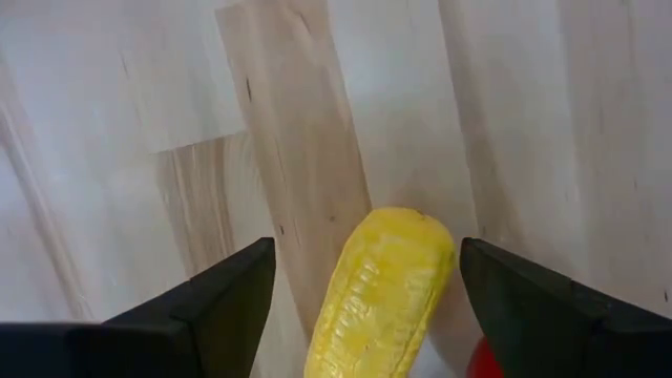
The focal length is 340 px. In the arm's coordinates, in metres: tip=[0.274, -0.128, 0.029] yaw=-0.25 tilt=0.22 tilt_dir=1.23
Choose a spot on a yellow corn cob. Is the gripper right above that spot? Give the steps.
Yellow corn cob: at (395, 266)
Going straight down, the gripper lands at: (368, 245)
Error right in the picture: about 0.009 m
Error up in the picture: about -0.006 m
Picture right, in the arm's axes = (cos(yaw), sin(yaw)) = (cos(-0.25), sin(-0.25)) = (0.969, -0.247)
Picture up, in the arm's axes = (-sin(yaw), cos(yaw)) = (0.247, 0.969)
Move = error right * picture right + error up * picture up = 0.009 * (0.969, -0.247) + (-0.006) * (0.247, 0.969) = (0.007, -0.008) m
Goal = tip + move = (0.274, -0.128) + (0.007, -0.008) = (0.281, -0.136) m
Length of the move = sqrt(0.007^2 + (-0.008)^2) = 0.011 m
Lined up (within 0.02 m)? 0.011 < 0.02, so yes
